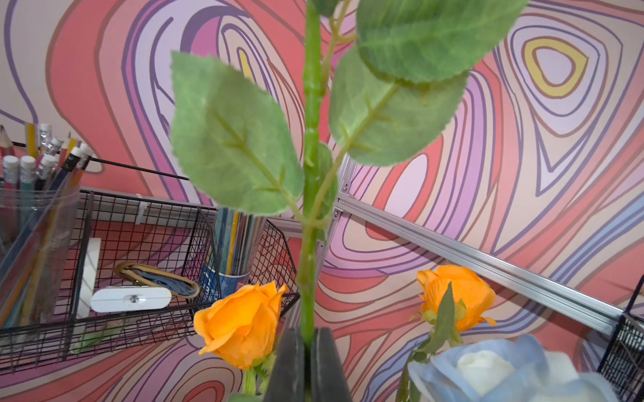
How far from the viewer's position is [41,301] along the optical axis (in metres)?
0.216

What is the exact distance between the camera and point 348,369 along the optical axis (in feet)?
1.698

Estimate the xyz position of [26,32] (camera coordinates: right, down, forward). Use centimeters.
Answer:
(-30.5, -16.3, 23.7)

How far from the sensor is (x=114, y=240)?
0.314 m

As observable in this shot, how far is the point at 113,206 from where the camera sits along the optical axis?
0.979ft

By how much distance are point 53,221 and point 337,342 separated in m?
0.522

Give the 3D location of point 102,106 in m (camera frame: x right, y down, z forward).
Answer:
(-0.272, -0.109, 0.288)

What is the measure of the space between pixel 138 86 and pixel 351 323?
54.2cm

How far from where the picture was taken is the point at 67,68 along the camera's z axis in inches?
10.30

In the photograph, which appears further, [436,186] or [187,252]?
[436,186]

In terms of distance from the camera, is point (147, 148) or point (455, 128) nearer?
point (147, 148)

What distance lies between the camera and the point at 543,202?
35.2 centimetres

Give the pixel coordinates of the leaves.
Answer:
(235,138)

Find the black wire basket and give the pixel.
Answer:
(145, 228)

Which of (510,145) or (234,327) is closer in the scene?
(234,327)

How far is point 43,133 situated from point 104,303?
156mm

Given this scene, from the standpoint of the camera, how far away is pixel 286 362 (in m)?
0.072

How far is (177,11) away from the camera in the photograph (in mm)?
311

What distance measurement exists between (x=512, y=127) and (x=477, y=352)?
39.7 centimetres

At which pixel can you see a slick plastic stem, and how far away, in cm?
(311, 101), 7.9 cm
